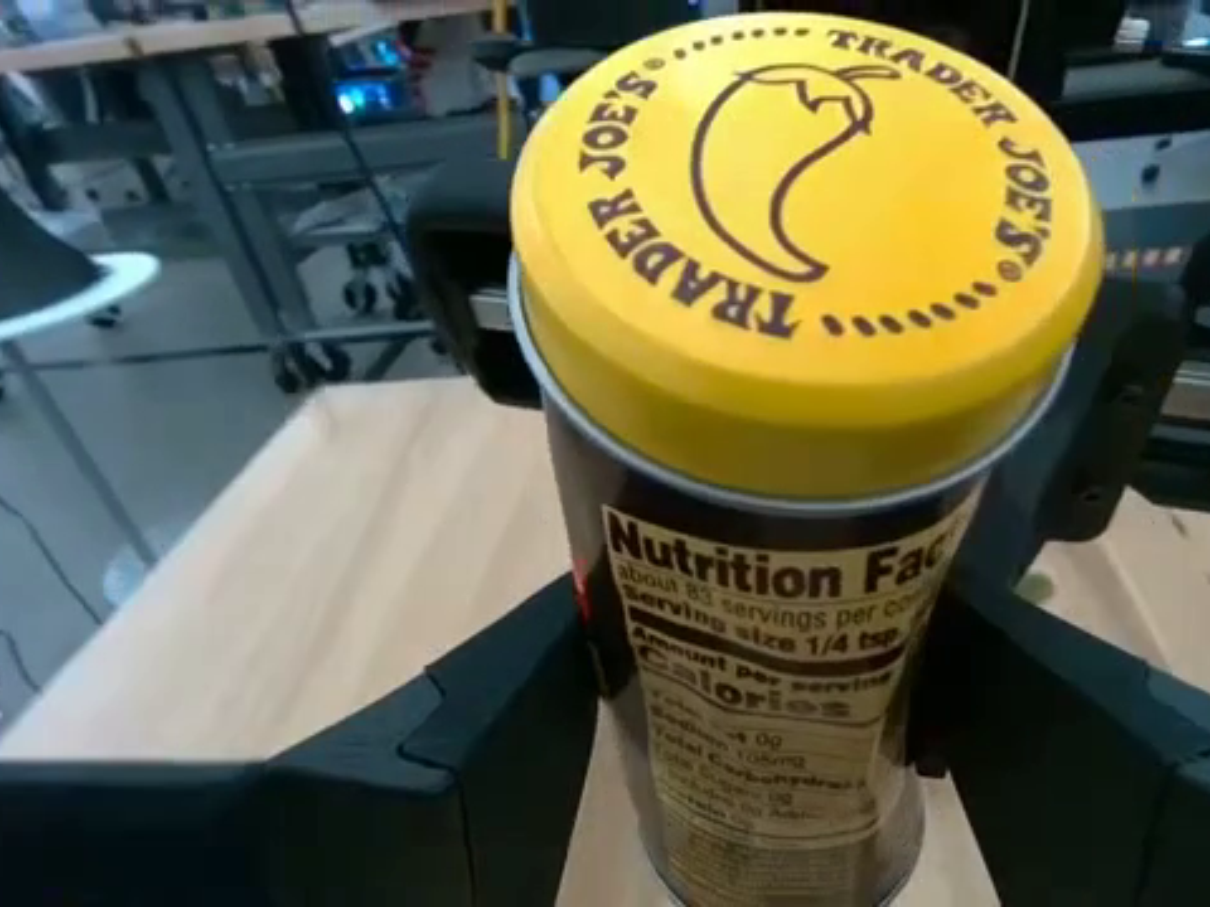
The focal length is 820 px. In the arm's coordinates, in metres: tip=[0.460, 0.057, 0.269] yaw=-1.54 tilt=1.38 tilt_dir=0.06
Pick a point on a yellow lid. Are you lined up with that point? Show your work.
Yellow lid: at (807, 228)
Spot straight below the gripper: below the image
Error right in the image ≈ 0.006 m
Error up in the image ≈ -0.024 m, after correcting for the viewing angle (in raw pixels, the point is above the landing spot)
Image right, in the arm's axes = (cos(yaw), sin(yaw)) = (cos(-1.54), sin(-1.54)) = (0.031, -1.000)
Image up, in the arm's axes = (-sin(yaw), cos(yaw)) = (1.000, 0.031)
Move = error right · image right + error up · image up = 0.006 · (0.031, -1.000) + (-0.024) · (1.000, 0.031) = (-0.024, -0.007) m
New position = tip + move = (0.460, 0.057) + (-0.024, -0.007) = (0.436, 0.050) m
Length of the move = √((-0.024)² + (-0.007)²) = 0.025 m
Lined up (within 0.02 m)? 0.025 ≥ 0.02, so no
